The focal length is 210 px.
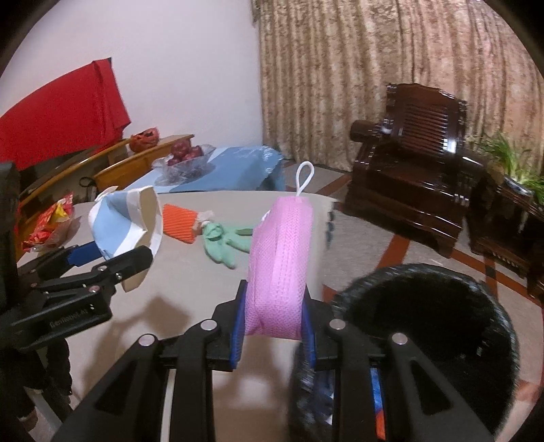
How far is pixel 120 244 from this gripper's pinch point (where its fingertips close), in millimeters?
126

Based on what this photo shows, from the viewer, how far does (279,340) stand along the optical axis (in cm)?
23.1

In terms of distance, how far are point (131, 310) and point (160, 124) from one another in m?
1.813

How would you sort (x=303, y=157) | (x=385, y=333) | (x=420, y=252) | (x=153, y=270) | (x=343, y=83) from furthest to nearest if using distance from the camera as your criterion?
1. (x=303, y=157)
2. (x=343, y=83)
3. (x=420, y=252)
4. (x=153, y=270)
5. (x=385, y=333)

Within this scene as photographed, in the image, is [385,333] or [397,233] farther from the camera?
[397,233]

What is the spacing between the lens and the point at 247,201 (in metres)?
0.527

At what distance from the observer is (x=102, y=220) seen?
141 millimetres

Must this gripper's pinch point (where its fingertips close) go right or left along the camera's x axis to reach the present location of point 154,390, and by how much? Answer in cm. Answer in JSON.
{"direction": "left", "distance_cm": 4.0}

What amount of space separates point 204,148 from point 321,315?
84.6 cm

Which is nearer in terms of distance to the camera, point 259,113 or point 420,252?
point 420,252

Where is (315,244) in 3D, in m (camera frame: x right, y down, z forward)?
(0.080, 0.023, 0.383)

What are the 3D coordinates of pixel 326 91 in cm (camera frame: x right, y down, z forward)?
(55.4, -141.9, 172.4)

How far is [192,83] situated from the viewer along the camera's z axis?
1.539 meters

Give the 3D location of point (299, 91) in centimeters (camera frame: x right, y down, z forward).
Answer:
(29.1, -151.9, 189.2)

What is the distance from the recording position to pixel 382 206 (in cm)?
113.7

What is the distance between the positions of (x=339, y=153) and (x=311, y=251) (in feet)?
6.468

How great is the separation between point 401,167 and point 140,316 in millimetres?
1505

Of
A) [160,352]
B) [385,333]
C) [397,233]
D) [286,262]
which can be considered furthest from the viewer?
[397,233]

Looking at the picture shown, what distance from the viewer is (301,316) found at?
0.094m

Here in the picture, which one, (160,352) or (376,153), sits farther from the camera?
(376,153)

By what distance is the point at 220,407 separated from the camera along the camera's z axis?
16.0 cm

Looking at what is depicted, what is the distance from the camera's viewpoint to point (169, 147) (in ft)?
4.317

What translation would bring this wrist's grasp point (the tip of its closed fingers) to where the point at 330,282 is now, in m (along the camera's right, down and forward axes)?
(0.264, 0.196, 0.784)

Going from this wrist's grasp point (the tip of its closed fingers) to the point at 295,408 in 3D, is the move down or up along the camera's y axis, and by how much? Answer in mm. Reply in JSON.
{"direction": "down", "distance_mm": 128}

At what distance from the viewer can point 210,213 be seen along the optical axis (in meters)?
0.416

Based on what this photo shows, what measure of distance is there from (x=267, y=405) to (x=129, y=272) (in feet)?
0.612

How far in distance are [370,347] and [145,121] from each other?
1997 millimetres
